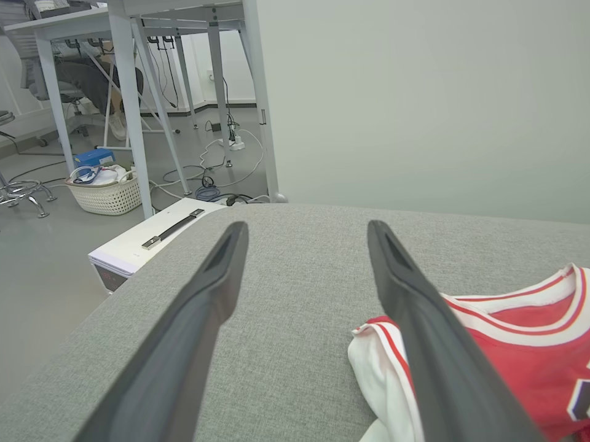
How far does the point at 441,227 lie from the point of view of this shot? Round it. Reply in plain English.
It's about 15 in away.
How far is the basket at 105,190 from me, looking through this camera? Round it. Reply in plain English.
47 in, roughly.
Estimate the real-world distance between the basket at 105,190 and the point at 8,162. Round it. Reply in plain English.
Looks like 67 in.
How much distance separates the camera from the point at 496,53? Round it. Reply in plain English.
Somewhere near 18 in.
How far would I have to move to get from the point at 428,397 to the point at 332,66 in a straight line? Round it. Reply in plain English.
I get 24 in.
